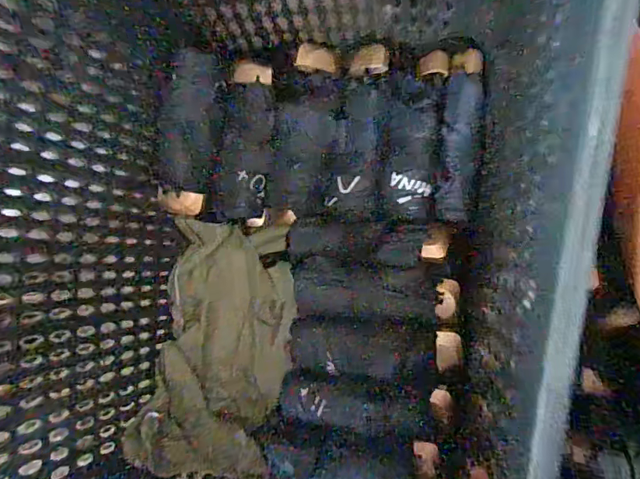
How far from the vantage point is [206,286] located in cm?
55.7

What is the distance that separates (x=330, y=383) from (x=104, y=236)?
267 millimetres

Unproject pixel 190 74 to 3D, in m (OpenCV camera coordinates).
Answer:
(-0.133, -0.172, 0.484)

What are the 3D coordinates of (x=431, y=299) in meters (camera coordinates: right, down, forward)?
(0.115, 0.061, 0.477)

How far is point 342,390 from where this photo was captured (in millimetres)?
484

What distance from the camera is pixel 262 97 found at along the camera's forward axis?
51.3 centimetres

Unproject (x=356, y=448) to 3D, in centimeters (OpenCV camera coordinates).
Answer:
(3.7, 20.4, 46.4)

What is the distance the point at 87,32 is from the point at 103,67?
31 mm

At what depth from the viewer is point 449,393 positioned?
1.497ft

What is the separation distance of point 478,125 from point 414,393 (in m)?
0.272

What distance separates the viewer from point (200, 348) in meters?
0.550

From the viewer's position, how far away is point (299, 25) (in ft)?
1.610

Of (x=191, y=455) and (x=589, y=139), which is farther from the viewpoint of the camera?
(x=191, y=455)

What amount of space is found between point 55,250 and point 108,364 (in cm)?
12.7

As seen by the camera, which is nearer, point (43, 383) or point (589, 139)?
point (589, 139)

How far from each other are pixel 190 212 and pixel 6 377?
9.07 inches

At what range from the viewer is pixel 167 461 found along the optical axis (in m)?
0.493

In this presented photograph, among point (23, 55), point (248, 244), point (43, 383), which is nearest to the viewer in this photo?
point (23, 55)

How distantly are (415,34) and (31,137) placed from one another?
0.364 metres

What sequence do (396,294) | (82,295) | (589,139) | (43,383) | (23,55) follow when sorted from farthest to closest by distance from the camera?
(396,294) > (82,295) > (43,383) > (23,55) > (589,139)

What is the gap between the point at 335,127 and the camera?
508mm

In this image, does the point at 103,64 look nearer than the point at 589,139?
No

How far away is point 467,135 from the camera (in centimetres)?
45.0
